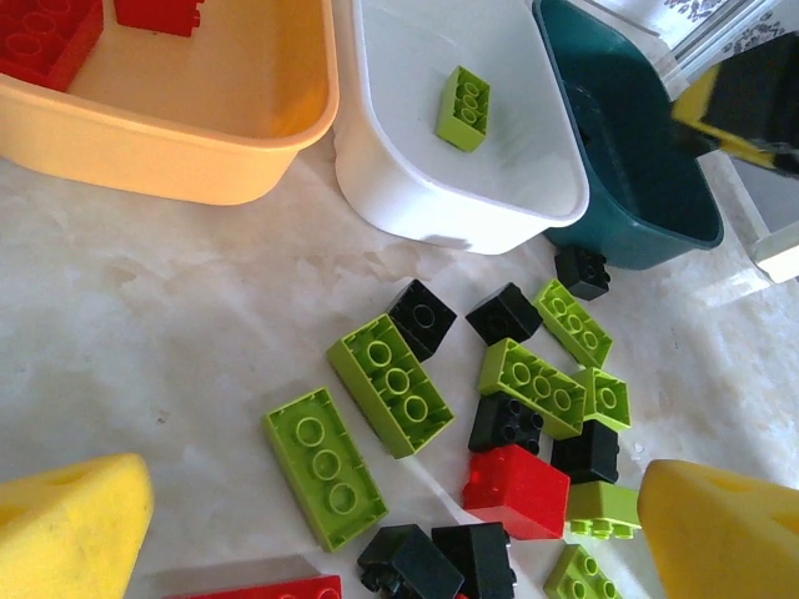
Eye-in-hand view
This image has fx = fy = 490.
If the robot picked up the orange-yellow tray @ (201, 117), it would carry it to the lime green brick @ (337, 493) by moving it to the right in the frame.
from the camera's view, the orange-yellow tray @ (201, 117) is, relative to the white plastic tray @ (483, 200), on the left.
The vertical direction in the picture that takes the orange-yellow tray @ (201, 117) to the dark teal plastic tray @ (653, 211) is down.
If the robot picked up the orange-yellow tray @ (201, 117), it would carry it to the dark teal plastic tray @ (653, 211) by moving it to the right in the frame.
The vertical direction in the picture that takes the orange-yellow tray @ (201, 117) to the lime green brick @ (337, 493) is down.
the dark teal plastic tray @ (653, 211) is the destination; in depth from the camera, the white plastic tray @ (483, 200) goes farther
